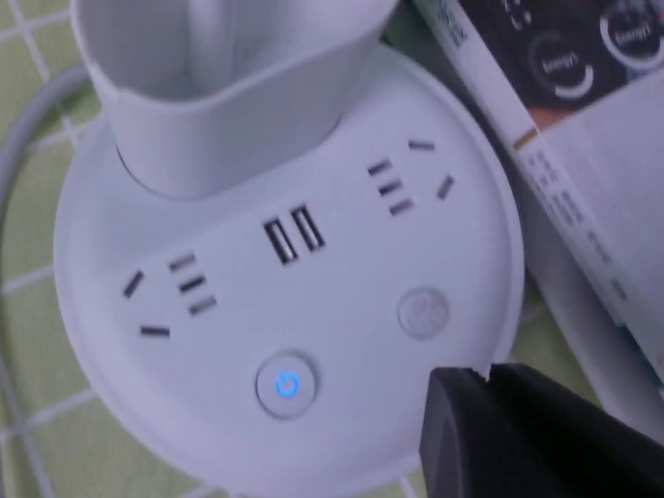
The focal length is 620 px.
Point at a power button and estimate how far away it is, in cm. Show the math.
Pixel: (286, 379)
Endpoints: (286, 353), (286, 418)
Span in the image = 418 - 353 = 65 px
True span ~ 1.6 cm
Depth = focal length * true span / span in the image = 620 * 1.6 / 65 = 15.3 cm
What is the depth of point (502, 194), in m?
0.18
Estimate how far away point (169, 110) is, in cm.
11.8
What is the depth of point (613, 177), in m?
0.17
